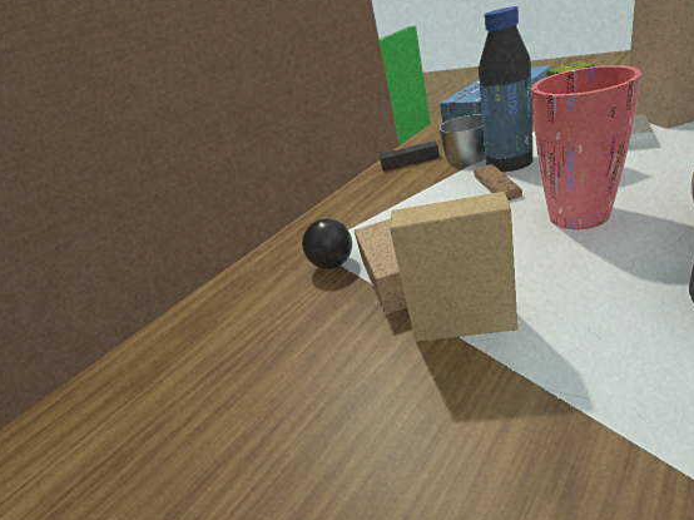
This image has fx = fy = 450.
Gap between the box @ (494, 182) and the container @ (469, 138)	3.4 centimetres
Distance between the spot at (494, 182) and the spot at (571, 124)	13.8 centimetres
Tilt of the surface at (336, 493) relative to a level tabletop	0 deg
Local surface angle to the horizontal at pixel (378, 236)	0 deg
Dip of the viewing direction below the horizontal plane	29 deg
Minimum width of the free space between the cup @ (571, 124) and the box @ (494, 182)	3.8 centimetres
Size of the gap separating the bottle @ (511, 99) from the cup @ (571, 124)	8.7 centimetres
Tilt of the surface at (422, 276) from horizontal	90 deg
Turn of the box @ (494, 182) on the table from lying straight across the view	84 deg
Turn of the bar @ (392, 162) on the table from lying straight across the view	1 deg
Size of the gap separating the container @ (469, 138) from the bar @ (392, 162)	0.9 centimetres
